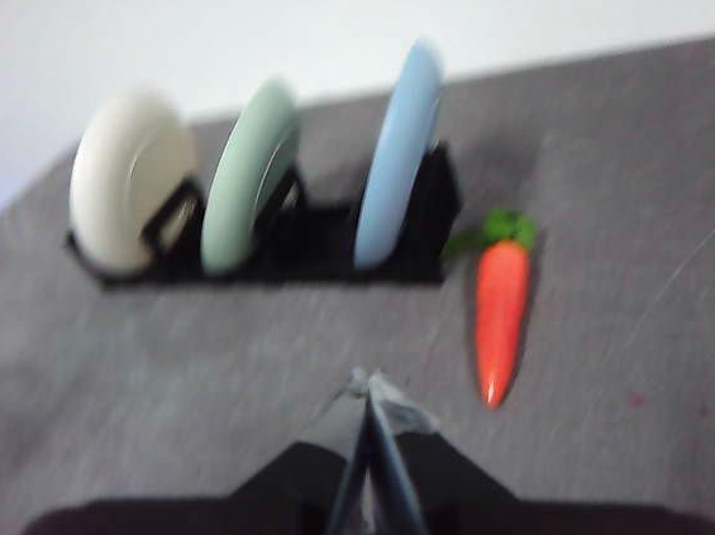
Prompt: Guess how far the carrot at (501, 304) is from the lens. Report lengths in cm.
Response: Approximately 42.5 centimeters.

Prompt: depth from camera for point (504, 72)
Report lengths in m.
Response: Point (504, 72) sits about 0.746 meters away.

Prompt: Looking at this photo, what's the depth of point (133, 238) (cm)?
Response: Roughly 57.1 centimeters.

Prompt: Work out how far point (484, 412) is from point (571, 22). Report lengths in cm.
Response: That's roughly 52.8 centimeters.

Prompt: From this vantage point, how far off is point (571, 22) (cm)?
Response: Somewhere near 69.6 centimeters.

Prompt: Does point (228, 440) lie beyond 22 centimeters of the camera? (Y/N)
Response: Y

